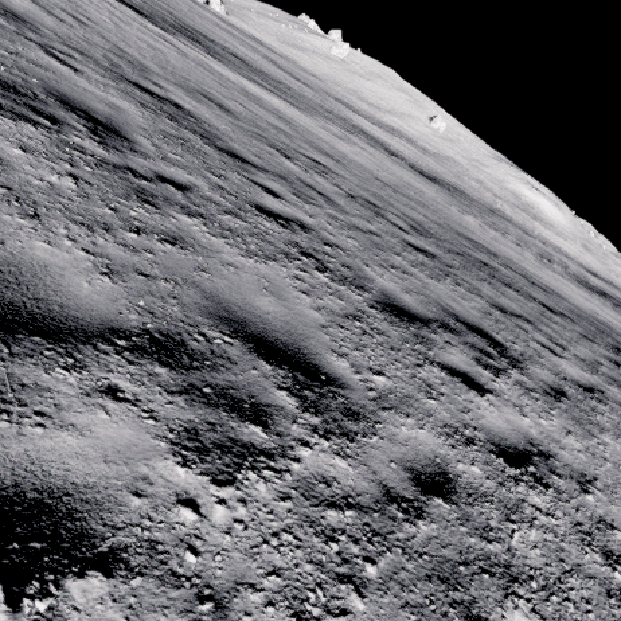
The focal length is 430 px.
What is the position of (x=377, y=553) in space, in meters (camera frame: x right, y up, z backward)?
(0.35, -1.26, -2.20)

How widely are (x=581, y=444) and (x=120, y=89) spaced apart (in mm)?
8329

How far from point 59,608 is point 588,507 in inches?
160

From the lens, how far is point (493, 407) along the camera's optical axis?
14.4ft

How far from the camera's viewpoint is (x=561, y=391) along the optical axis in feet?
19.7

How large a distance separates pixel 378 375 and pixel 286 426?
1319mm

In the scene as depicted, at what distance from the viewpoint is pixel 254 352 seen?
3.12 meters

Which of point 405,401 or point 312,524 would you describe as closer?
point 312,524

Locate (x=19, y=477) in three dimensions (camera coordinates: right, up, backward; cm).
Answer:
(-108, -63, -170)

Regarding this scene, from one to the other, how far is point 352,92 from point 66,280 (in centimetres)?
7708

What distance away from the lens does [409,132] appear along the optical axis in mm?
67659

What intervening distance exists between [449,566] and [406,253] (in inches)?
250

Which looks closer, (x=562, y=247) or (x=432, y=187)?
(x=432, y=187)

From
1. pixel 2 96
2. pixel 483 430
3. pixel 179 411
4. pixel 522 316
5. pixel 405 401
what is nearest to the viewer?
pixel 179 411

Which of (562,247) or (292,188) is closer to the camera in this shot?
(292,188)

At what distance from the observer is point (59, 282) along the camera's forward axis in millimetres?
2715

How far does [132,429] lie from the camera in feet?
6.93

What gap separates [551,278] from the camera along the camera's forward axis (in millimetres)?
18215

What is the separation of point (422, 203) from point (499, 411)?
12871 millimetres

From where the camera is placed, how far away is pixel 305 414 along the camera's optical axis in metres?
2.83

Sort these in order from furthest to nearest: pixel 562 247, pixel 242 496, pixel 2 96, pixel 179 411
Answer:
pixel 562 247
pixel 2 96
pixel 179 411
pixel 242 496

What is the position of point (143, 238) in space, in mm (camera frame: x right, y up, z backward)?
(-1362, 593, -3671)

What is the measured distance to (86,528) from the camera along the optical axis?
1663 mm
